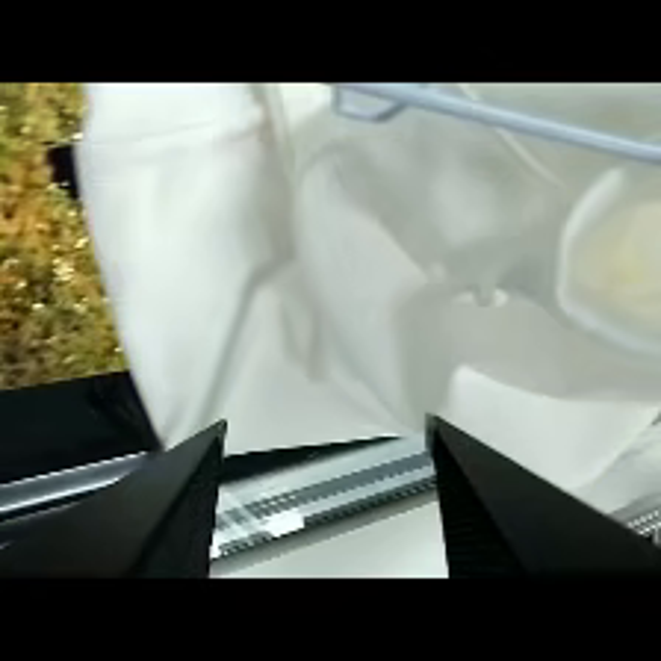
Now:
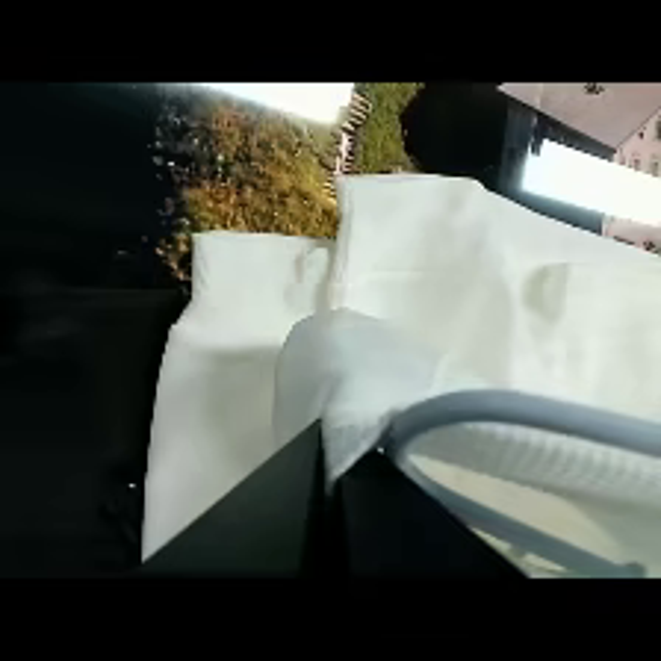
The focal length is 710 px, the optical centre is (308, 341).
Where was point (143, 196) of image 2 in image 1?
out of view
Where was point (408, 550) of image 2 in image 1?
on the gripper
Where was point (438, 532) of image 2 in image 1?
on the gripper
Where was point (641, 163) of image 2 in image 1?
out of view
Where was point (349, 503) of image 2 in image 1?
on the gripper
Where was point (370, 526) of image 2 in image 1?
on the gripper
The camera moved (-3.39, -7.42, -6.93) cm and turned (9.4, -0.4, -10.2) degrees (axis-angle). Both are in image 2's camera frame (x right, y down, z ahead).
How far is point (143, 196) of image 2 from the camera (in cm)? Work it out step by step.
In image 1: out of view, so can't triangulate
Depth ≈ 34.9 cm
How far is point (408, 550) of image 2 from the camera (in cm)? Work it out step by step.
In image 1: it moves with the camera, so can't triangulate
Depth ≈ 11.4 cm
